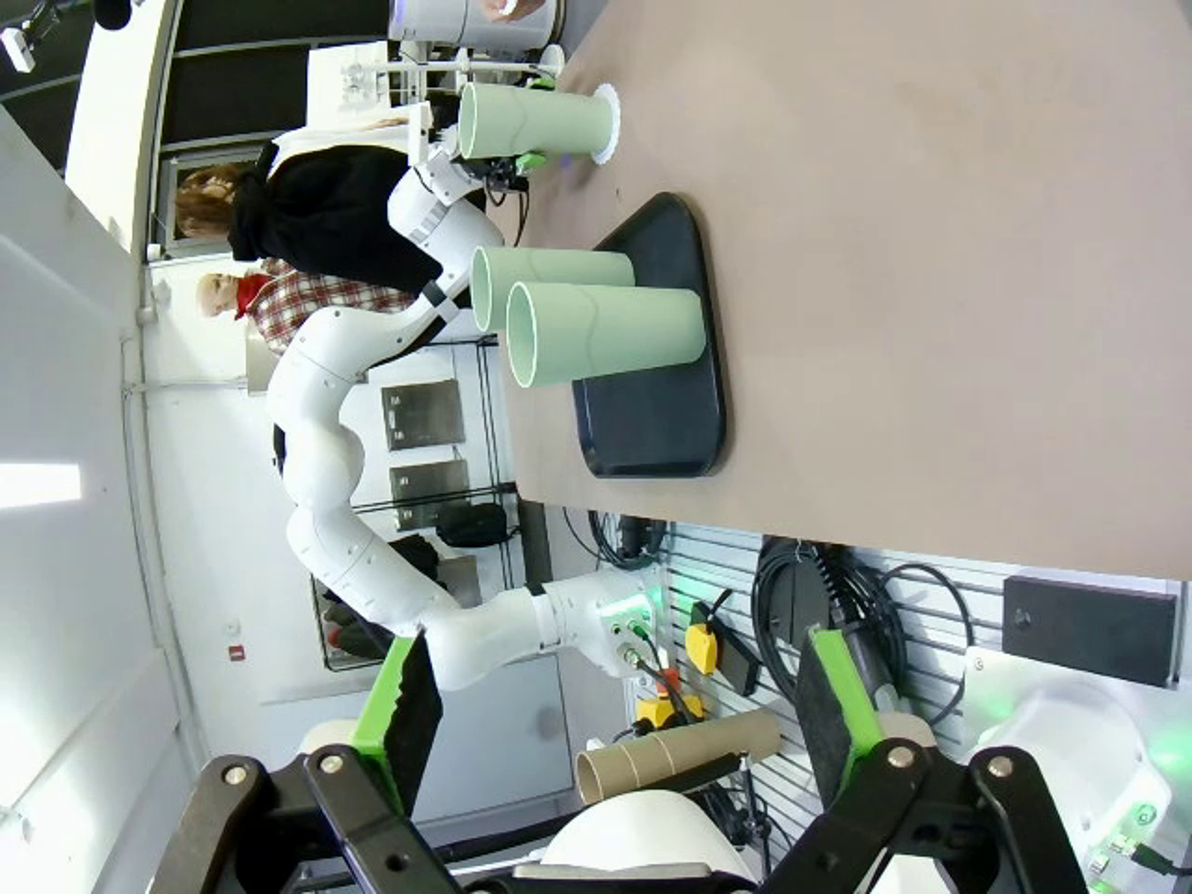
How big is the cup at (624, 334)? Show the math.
Actual size: about 17.1 cm
Endpoints: (507, 334), (704, 334)
Size in the image = 704 - 507 = 197 px
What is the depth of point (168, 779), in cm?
304.5
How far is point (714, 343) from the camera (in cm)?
55.7
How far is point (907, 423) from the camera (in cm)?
37.6
